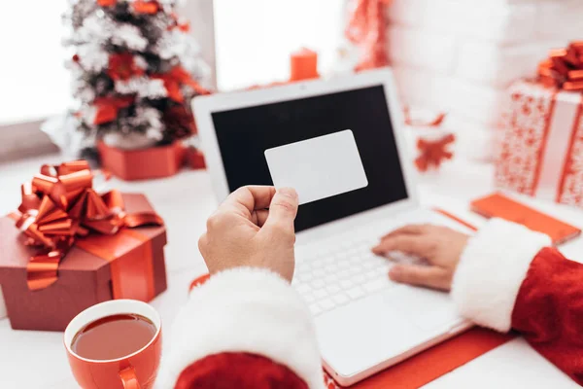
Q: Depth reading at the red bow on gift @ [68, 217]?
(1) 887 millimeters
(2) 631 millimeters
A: 1
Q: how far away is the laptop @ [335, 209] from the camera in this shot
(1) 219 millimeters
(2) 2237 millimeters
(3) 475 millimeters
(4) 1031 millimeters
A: 4
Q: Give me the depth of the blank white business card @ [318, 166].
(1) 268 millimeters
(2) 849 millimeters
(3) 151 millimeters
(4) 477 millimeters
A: 2
